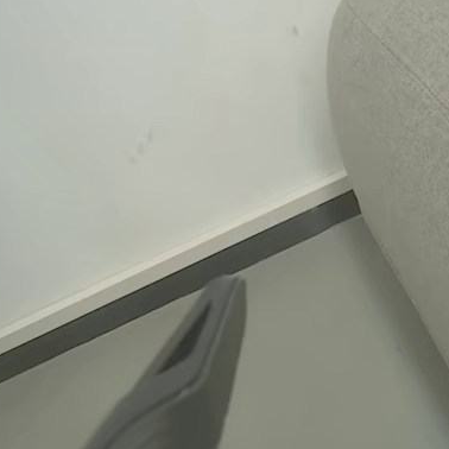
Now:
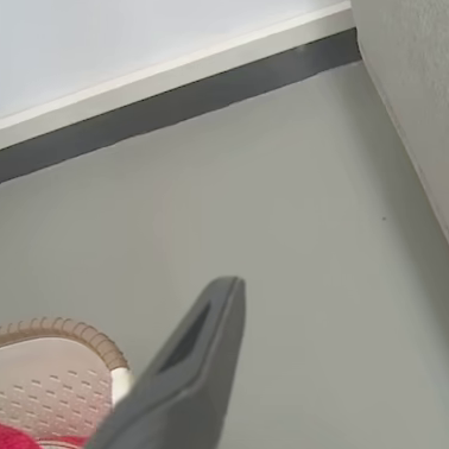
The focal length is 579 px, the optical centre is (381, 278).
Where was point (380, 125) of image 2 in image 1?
[387, 266]
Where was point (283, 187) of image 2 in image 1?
[308, 329]
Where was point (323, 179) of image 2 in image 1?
[342, 319]
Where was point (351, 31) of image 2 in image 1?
[350, 193]
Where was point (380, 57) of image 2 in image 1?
[377, 220]
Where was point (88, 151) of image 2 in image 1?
[138, 316]
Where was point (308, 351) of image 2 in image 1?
out of view
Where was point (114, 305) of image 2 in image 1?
out of view
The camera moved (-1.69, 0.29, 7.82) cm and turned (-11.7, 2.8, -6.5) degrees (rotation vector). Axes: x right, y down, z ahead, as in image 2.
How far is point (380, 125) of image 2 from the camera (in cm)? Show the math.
Match in image 1: (387, 266)
Lens distortion: small
Corrected for the turn = (387, 266) rotated by (11.7, -2.8, 6.5) degrees = (367, 145)
Shift in y = 145 − 125 = 20 px
Pixels from centre = 145 − 278 = -133 px
Depth = (focal length × move down − pixels from centre × move ahead) / shift = (579 × 0.29 − (-133) × 7.82) / 20 = (167.91 − (-1040.06)) / 20 = 1207.97 / 20 = 60.4 cm
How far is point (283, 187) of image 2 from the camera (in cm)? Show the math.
Match in image 1: (308, 329)
Lens distortion: small
Corrected for the turn = (308, 329) rotated by (11.7, -2.8, 6.5) degrees = (280, 200)
Shift in y = 200 − 187 = 13 px
Pixels from centre = 200 − 278 = -78 px
Depth = (focal length × move down − pixels from centre × move ahead) / shift = (579 × 0.29 − (-78) × 7.82) / 13 = (167.91 − (-609.96)) / 13 = 777.87 / 13 = 59.8 cm
